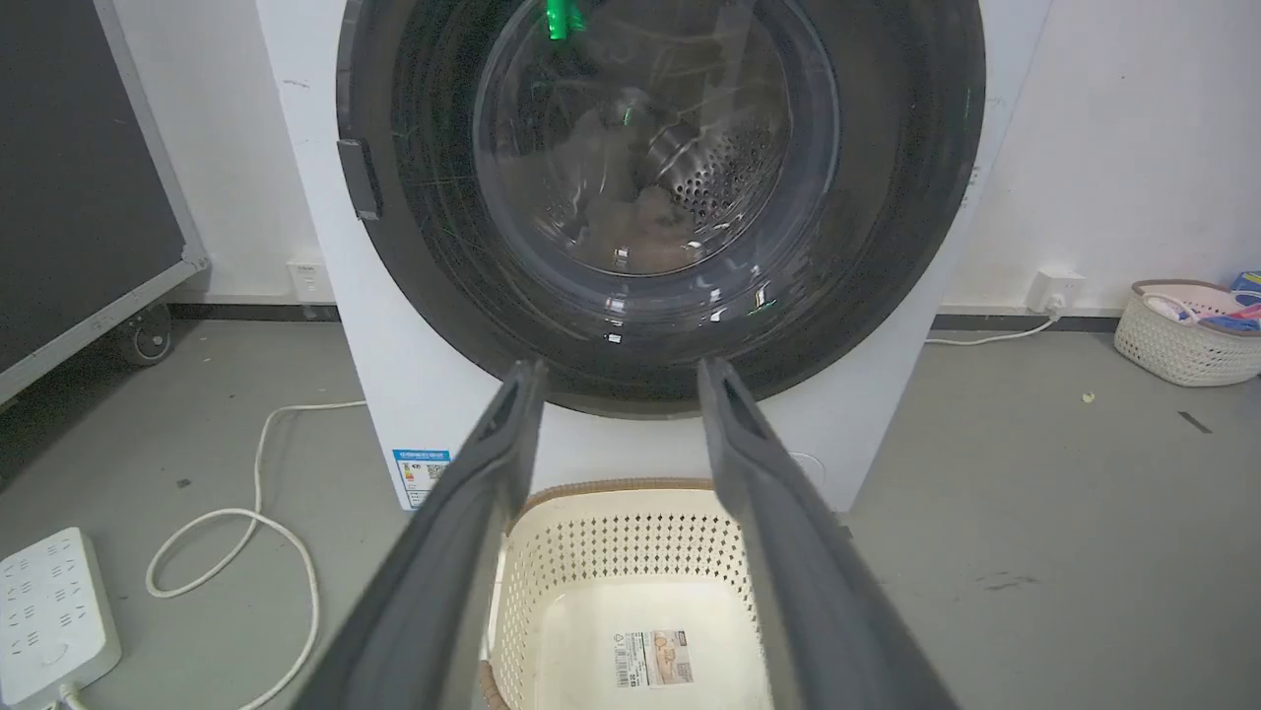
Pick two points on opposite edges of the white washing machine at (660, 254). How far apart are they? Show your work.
True size ~ 59.0 cm
Edges: (324, 254), (959, 254)
Apparent size = 959 - 324 = 635 px
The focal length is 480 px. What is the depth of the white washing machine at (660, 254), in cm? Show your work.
Depth = focal length * true size / apparent size = 480 * 59.0 / 635 = 44.6 cm
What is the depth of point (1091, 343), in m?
1.083
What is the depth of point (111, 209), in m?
0.785
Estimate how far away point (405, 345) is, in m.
0.491
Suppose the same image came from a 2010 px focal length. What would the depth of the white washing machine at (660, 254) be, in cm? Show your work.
Depth = focal length * true size / apparent size = 2010 * 59.0 / 635 = 186.8 cm
